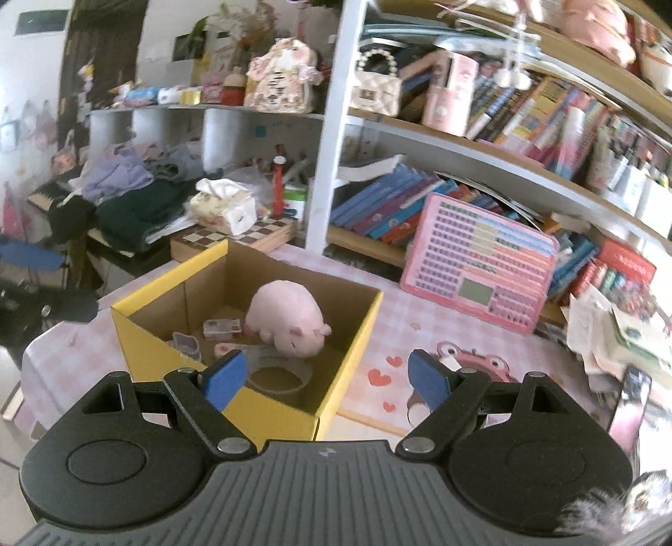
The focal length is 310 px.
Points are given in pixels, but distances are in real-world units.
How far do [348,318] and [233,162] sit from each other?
29.78 inches

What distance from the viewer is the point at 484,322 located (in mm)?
577

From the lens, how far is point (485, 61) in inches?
18.48

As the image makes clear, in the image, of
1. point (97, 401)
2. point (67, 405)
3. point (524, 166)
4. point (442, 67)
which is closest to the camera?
point (97, 401)

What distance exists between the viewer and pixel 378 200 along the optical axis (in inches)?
27.53

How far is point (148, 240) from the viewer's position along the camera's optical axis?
56.9 centimetres

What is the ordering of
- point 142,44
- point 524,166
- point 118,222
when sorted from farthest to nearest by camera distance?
point 142,44 → point 118,222 → point 524,166

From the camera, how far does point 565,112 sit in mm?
435

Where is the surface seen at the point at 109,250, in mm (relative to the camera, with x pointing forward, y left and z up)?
(586, 481, 66)

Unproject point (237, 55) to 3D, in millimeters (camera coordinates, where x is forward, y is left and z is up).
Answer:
(776, 274, 706)

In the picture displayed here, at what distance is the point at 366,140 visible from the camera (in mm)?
821

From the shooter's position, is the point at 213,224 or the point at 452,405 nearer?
the point at 452,405

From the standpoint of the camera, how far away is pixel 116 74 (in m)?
1.107

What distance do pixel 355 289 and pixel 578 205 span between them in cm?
68.8

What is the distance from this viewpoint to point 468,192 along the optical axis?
0.611 meters

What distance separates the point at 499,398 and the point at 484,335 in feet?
1.728

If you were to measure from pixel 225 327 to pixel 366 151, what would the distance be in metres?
0.646

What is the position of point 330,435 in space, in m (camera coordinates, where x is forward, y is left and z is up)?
(0.322, -0.007, -0.175)

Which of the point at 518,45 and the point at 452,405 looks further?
the point at 518,45

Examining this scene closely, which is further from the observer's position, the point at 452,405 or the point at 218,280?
the point at 218,280

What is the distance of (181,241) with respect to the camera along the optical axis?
564 mm

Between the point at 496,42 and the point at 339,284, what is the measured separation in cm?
53.6

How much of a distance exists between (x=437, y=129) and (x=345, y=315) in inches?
15.25
